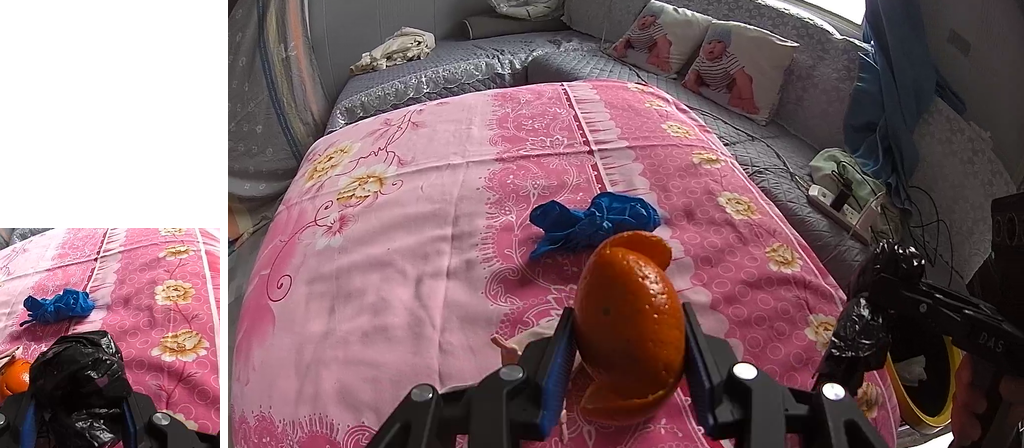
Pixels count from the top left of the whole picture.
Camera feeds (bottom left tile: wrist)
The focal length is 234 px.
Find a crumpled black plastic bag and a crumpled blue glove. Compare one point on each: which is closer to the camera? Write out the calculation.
Crumpled black plastic bag: at (79, 383), depth ~ 9.4 cm
Crumpled blue glove: at (58, 304), depth ~ 31.3 cm
Depths: 9.4 < 31.3
Answer: crumpled black plastic bag
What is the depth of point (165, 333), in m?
0.23
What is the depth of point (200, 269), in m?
0.27
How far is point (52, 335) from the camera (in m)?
0.33
